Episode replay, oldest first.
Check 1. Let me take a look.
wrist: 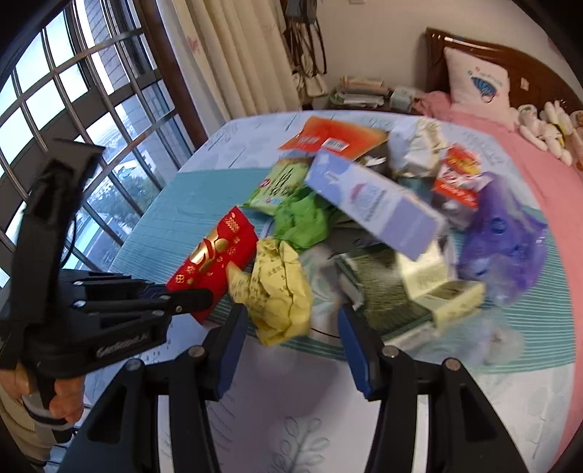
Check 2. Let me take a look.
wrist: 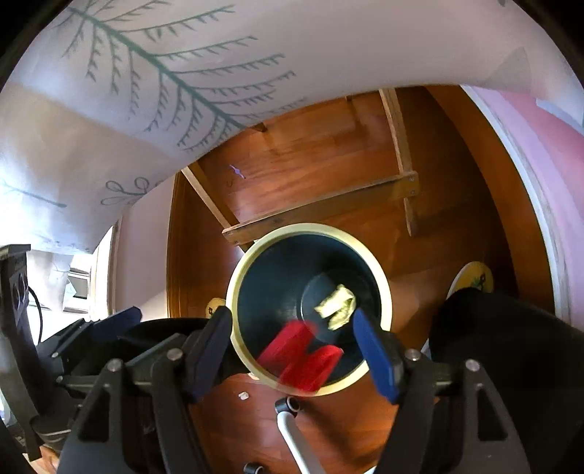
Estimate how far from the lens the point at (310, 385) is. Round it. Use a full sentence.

The photo places the point at (310, 385) at a depth of 25 centimeters.

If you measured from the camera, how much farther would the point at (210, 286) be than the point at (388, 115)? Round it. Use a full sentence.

The camera's distance to the point at (210, 286) is greater than its distance to the point at (388, 115) by 38 centimeters.

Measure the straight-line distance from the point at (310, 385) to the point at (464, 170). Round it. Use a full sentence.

The segment joining the point at (310, 385) and the point at (464, 170) has a length of 59 centimeters.

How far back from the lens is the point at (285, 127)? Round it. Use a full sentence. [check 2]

From where the picture was taken, the point at (285, 127) is about 69 centimeters away.

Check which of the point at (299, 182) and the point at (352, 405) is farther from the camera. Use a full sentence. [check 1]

Of the point at (299, 182) and the point at (352, 405), the more remote from the camera is the point at (299, 182).

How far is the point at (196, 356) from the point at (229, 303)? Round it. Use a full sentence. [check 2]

distance from the point at (196, 356) to the point at (229, 303) is roughly 26 centimeters

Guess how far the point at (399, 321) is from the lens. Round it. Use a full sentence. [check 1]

The point at (399, 321) appears at a camera distance of 12 centimeters.

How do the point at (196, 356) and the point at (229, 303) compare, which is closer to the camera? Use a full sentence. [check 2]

Of the point at (196, 356) and the point at (229, 303), the one in front from the camera's view is the point at (196, 356).

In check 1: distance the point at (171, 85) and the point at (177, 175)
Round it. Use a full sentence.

The distance of the point at (171, 85) from the point at (177, 175) is about 47 centimeters.

